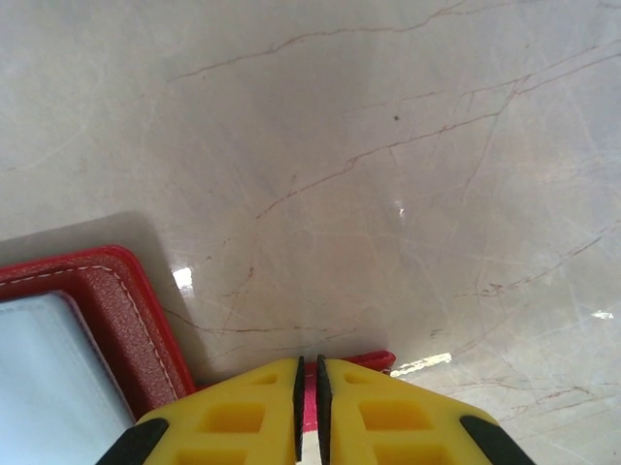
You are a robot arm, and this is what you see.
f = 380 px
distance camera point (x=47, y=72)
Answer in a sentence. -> The z-distance from the camera to point (x=47, y=72) is 6.4 centimeters.
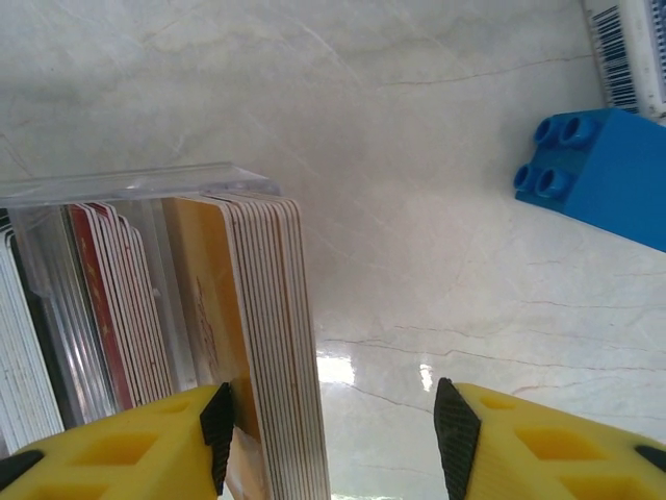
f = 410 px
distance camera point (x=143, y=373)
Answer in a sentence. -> The z-distance from the camera to point (x=143, y=373) is 9.6 centimeters.
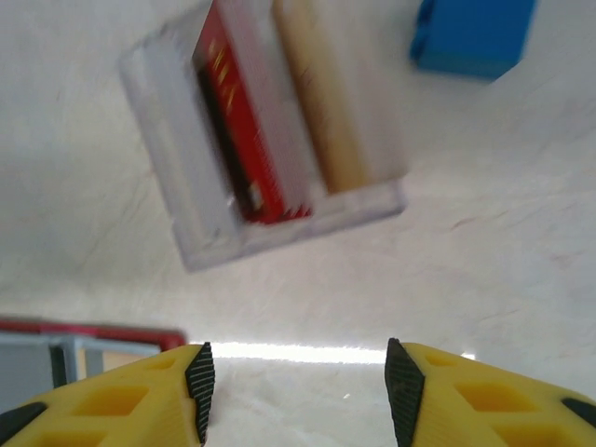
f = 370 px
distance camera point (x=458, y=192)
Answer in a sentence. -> The z-distance from the camera to point (x=458, y=192) is 18.6 centimeters.
